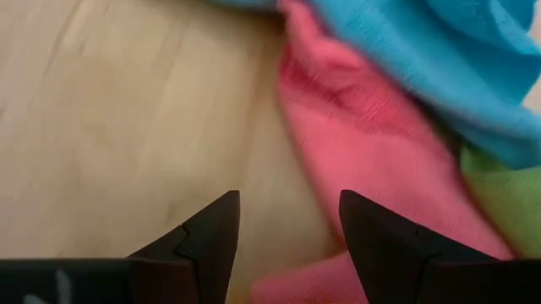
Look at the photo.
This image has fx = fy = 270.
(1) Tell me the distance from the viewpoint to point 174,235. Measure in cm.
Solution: ~6.7cm
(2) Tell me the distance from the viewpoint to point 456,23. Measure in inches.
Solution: ~5.2in
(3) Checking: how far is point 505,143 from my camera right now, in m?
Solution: ~0.133m
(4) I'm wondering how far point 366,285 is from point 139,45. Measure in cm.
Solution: ~13.6cm
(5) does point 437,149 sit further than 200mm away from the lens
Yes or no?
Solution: no
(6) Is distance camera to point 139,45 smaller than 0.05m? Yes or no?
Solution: no
